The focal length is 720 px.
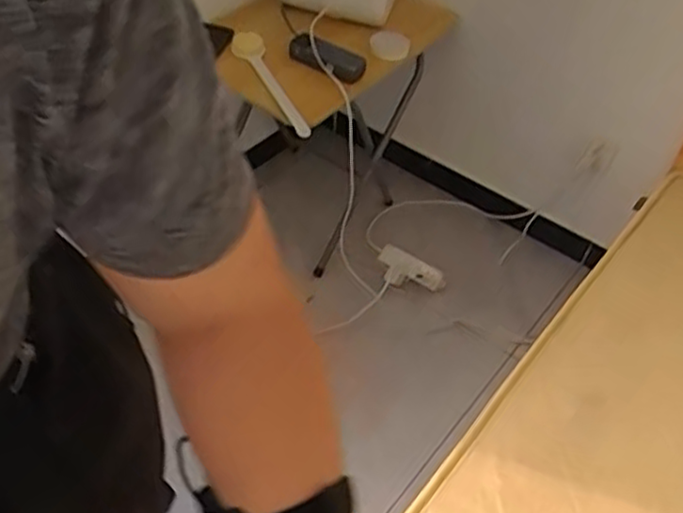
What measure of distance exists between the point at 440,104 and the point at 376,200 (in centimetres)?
27.7

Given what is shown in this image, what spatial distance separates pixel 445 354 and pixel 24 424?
1335mm

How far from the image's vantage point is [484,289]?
1.643 meters

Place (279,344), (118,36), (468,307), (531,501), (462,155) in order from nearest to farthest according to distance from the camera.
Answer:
(118,36)
(279,344)
(531,501)
(468,307)
(462,155)

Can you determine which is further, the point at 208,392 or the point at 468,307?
the point at 468,307

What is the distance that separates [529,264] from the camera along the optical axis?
5.663ft

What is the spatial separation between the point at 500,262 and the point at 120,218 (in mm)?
1480

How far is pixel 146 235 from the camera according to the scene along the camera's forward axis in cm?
31.5

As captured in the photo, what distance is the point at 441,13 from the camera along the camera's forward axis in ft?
4.707

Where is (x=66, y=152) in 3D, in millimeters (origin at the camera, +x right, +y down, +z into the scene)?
(-102, -39, 265)

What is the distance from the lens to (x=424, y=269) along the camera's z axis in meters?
1.654

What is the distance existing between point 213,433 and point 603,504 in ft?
2.406

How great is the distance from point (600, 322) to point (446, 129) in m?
0.680

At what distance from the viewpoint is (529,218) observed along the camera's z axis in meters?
1.767

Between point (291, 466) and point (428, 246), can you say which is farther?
point (428, 246)

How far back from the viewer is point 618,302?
131.3cm

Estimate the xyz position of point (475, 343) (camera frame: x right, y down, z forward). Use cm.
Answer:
(30.2, 19.5, 162.2)

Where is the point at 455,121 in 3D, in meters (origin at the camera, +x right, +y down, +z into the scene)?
(0.278, -0.328, 1.757)

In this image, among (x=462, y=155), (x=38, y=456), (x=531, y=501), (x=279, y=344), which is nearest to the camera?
(x=279, y=344)

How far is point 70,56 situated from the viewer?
9.67 inches

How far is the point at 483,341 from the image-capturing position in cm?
161.0

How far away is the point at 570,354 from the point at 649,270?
0.694ft

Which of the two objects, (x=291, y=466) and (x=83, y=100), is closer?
(x=83, y=100)
